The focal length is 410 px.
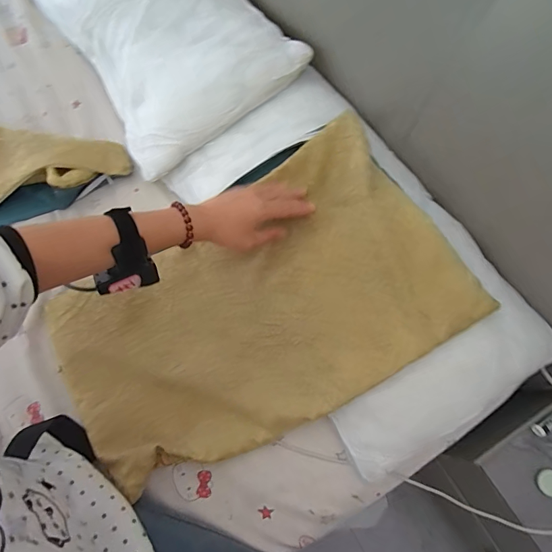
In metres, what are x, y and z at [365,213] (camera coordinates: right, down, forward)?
(0.110, -0.078, 0.515)

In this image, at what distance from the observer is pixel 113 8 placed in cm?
66.0

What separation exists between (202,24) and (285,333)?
483 mm

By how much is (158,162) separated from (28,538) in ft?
1.637

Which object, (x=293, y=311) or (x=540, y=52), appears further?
(x=293, y=311)

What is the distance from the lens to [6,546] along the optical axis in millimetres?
227

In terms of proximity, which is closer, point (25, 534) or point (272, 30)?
point (25, 534)

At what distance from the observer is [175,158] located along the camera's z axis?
615mm

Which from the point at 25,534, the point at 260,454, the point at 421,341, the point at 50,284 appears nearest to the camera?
the point at 25,534

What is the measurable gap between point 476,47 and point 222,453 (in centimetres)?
54.4

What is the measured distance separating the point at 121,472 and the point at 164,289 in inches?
9.76

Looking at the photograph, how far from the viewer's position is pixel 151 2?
65.0 cm

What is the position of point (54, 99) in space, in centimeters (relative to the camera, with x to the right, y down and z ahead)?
(-40.4, -32.0, 71.7)

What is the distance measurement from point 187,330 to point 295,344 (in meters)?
0.164

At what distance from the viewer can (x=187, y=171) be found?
62.5cm

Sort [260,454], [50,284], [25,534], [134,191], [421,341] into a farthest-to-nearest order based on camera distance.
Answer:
[134,191], [260,454], [421,341], [50,284], [25,534]

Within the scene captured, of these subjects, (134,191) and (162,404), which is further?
(134,191)

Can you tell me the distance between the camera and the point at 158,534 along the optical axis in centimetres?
45.1

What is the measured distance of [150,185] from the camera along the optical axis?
670 millimetres

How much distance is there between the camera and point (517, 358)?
0.504 m

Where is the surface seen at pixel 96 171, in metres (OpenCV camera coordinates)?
(-0.289, -0.168, 0.640)

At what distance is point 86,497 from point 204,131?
0.493 metres

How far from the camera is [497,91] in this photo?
1.504 feet
